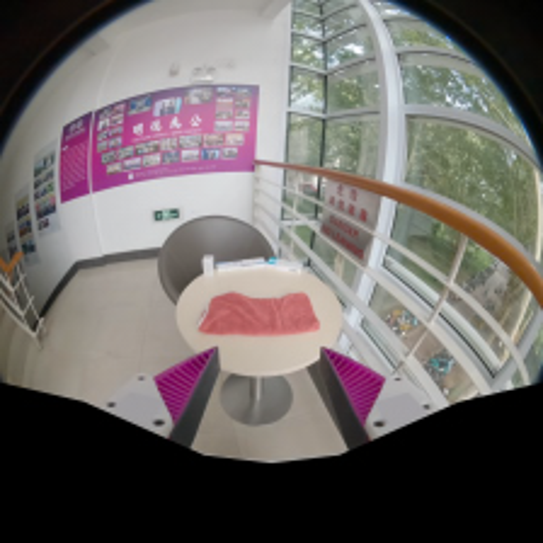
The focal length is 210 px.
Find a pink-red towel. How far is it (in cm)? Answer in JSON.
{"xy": [233, 313], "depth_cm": 66.7}
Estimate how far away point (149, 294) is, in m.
1.92
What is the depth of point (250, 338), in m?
0.62
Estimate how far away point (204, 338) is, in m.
0.60
